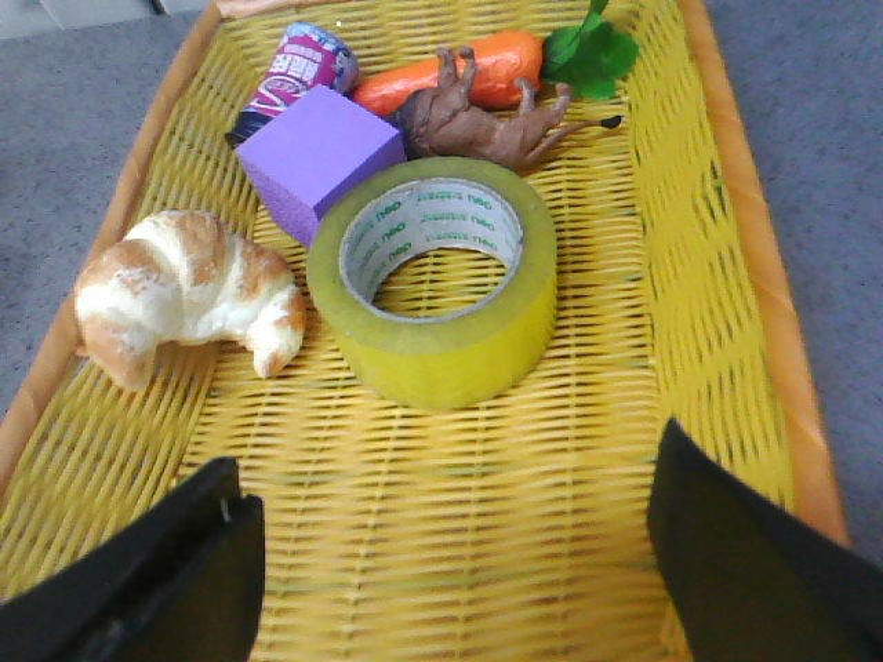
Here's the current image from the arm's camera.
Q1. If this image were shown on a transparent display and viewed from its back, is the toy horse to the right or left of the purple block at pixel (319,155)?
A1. left

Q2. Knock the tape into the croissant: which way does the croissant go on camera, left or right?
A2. left

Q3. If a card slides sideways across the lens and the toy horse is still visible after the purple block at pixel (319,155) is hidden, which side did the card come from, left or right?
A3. left

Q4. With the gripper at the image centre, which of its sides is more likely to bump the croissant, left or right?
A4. left

